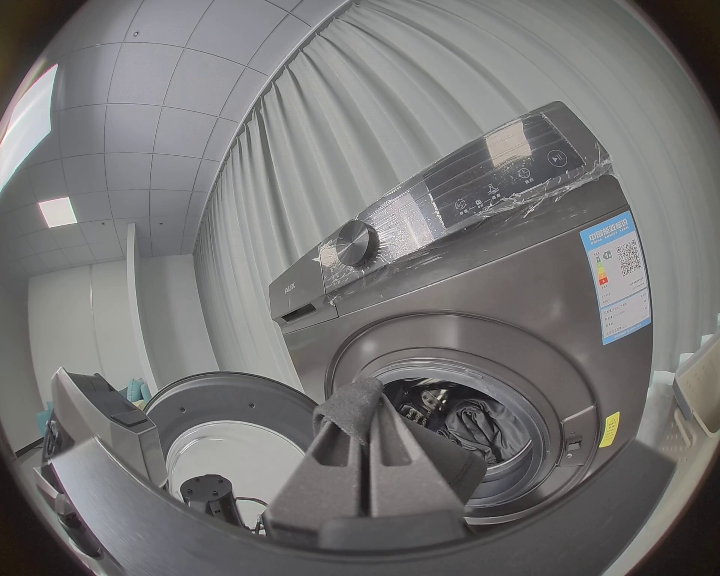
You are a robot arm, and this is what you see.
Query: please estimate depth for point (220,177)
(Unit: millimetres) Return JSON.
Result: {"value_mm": 2130}
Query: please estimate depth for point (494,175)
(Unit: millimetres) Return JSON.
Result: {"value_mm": 147}
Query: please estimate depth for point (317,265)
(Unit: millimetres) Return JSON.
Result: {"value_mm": 316}
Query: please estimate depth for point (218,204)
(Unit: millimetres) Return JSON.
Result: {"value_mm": 2153}
